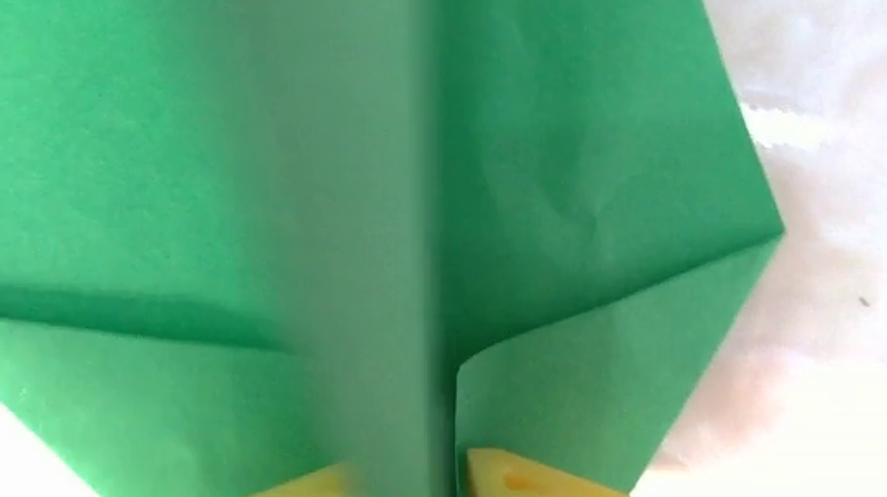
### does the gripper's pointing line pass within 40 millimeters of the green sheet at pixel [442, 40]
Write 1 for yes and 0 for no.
0

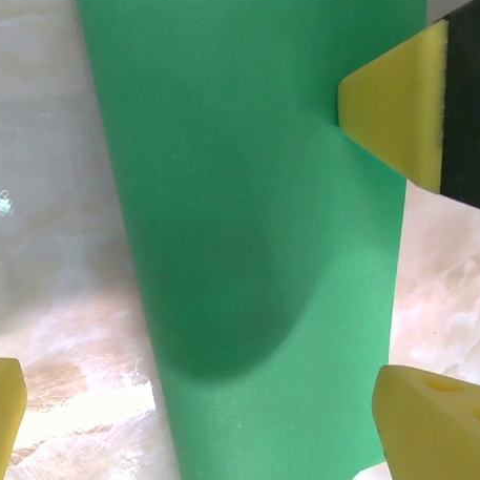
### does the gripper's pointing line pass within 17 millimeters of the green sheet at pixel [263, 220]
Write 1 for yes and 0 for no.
0

